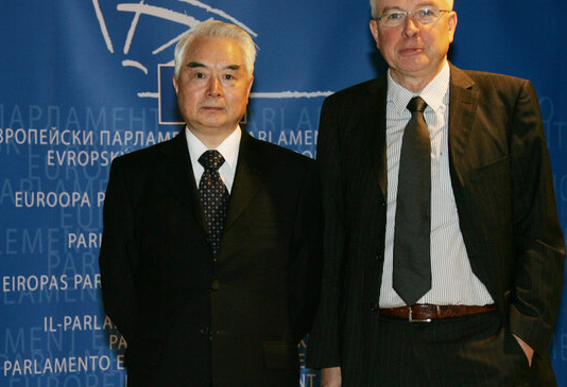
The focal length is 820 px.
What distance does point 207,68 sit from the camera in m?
2.30

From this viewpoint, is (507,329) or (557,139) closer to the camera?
(507,329)

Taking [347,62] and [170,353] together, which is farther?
[347,62]

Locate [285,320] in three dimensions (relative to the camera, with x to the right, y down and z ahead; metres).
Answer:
(0.00, 0.35, 2.23)

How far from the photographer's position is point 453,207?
6.97 feet

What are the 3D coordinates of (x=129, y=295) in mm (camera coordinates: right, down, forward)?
(-452, 298, 2375)

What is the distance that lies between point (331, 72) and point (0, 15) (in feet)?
4.49

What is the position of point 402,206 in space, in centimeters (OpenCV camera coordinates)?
(31, 3, 212)

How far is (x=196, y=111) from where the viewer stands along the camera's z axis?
229 cm

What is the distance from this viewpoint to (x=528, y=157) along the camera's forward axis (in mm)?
2166

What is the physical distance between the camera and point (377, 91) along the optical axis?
2.33 m

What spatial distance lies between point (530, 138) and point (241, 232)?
80 centimetres

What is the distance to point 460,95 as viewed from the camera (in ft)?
7.21

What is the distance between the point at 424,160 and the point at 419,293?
34 cm

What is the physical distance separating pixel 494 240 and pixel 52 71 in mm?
2012

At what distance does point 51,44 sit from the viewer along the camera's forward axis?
3.31 m

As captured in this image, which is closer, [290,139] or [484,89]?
[484,89]

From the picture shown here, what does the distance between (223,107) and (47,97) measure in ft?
4.27

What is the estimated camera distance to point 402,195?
2.12 metres

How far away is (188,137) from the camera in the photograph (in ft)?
7.74

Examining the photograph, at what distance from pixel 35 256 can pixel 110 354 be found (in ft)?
1.68
